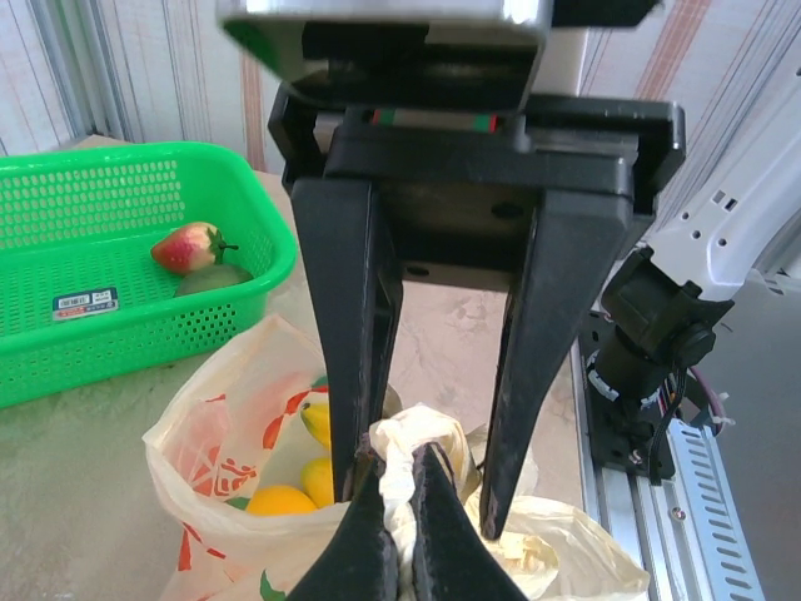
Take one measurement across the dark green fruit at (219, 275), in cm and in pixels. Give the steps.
Actual size ≈ 5.8 cm
Opposite edges: (180, 283), (245, 270)
Size in pixels = sqrt((245 - 180)^2 + (283 - 270)^2) = 66 px
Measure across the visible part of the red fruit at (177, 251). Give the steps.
Actual size ≈ 7.3 cm
Opposite edges: (154, 260), (220, 237)
Size in pixels = sqrt((220 - 154)^2 + (260 - 237)^2) = 70 px
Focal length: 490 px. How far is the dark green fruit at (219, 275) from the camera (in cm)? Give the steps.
Distance from the camera = focal length * actual size / size in pixels = 490 * 5.8 / 66 = 43.1 cm
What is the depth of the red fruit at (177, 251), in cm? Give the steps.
Distance from the camera = focal length * actual size / size in pixels = 490 * 7.3 / 70 = 51.1 cm
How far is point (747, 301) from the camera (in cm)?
63.0
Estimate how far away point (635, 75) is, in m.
0.591
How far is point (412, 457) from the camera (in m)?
0.085
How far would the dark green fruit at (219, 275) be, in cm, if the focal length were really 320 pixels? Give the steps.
Distance from the camera = focal length * actual size / size in pixels = 320 * 5.8 / 66 = 28.1 cm
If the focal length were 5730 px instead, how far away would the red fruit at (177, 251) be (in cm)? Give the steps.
Distance from the camera = focal length * actual size / size in pixels = 5730 * 7.3 / 70 = 597.6 cm
